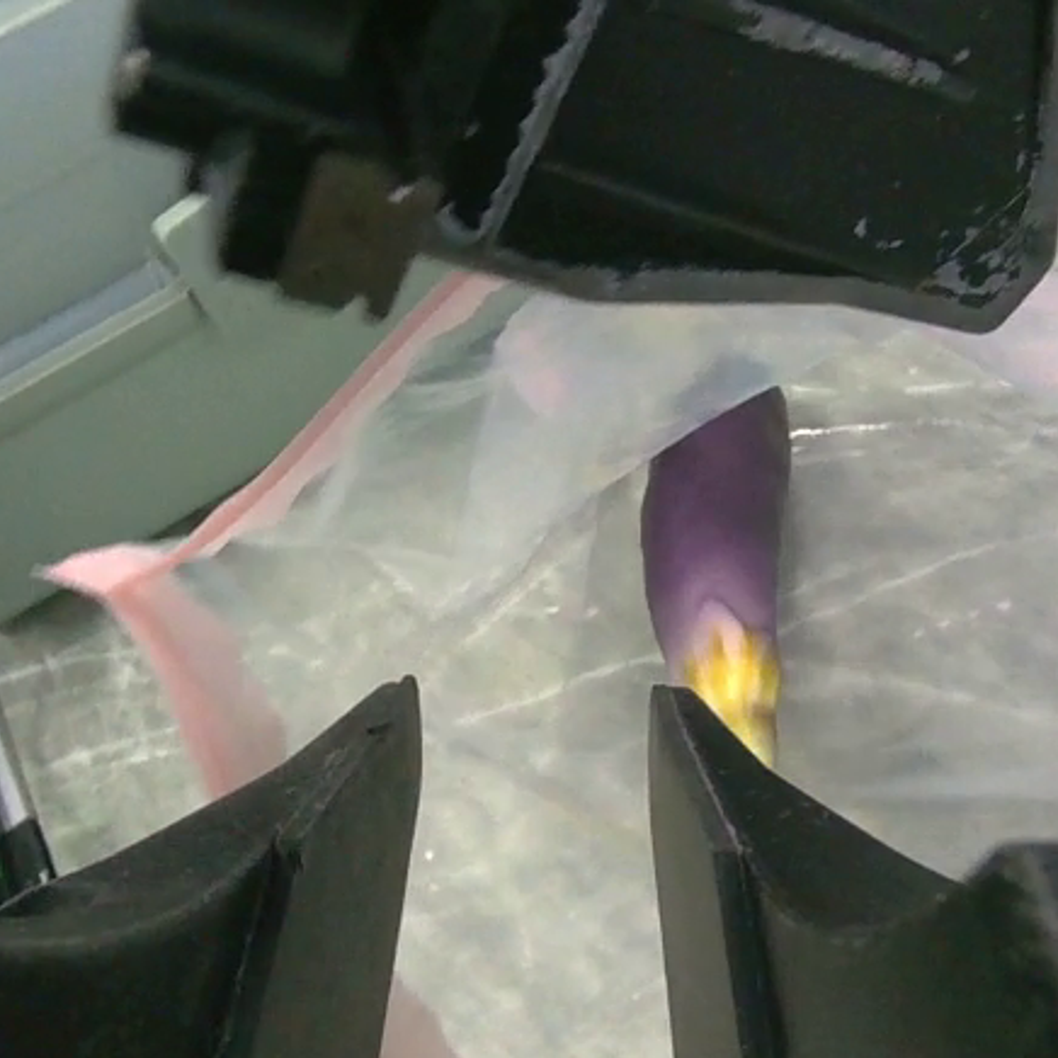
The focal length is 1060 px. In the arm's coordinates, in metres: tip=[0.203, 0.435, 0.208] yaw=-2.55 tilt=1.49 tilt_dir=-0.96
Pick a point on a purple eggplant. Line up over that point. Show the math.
Purple eggplant: at (719, 474)
Where the gripper would land: (714, 1023)
Gap right in the picture ≈ 0.020 m
Gap up in the picture ≈ 0.142 m
Picture right, in the arm's axes = (cos(yaw), sin(yaw)) = (cos(-2.55), sin(-2.55)) = (-0.830, -0.558)
Picture up, in the arm's axes = (-sin(yaw), cos(yaw)) = (0.558, -0.830)
Move = gap right · picture right + gap up · picture up = 0.020 · (-0.830, -0.558) + 0.142 · (0.558, -0.830) = (0.063, -0.129) m
New position = tip + move = (0.203, 0.435) + (0.063, -0.129) = (0.266, 0.306) m
Distance to move = √(0.063² + (-0.129)²) = 0.144 m
Already lined up (within 0.02 m)? 0.144 ≥ 0.02, so no
